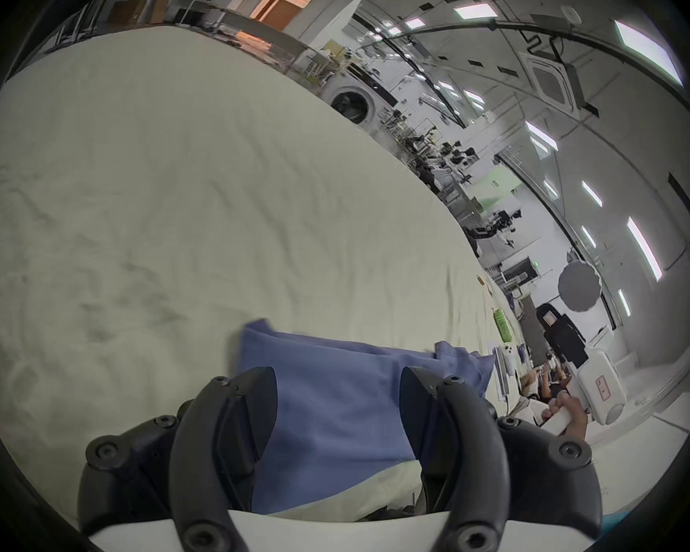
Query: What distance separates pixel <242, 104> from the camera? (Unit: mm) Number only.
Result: 307
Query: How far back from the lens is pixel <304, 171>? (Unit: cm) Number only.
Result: 33.1
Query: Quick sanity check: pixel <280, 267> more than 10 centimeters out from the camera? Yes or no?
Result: yes
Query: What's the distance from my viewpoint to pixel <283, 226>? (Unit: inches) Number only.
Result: 9.6
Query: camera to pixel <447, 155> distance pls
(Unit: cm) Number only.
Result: 486.7
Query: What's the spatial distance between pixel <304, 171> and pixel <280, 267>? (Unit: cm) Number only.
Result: 19.8
